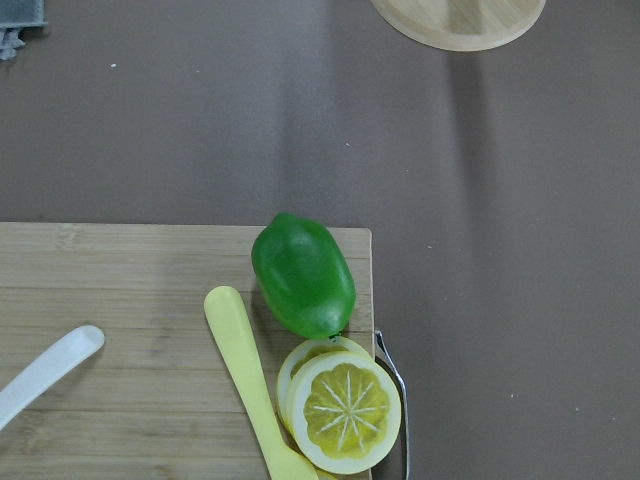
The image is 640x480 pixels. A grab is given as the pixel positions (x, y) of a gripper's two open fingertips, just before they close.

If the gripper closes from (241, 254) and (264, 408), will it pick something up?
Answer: No

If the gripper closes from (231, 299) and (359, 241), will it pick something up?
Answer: Yes

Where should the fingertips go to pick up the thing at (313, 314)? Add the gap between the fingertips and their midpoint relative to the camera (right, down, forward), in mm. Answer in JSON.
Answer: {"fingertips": [[244, 303], [358, 258]], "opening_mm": 69, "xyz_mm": [-11, 24, 261]}

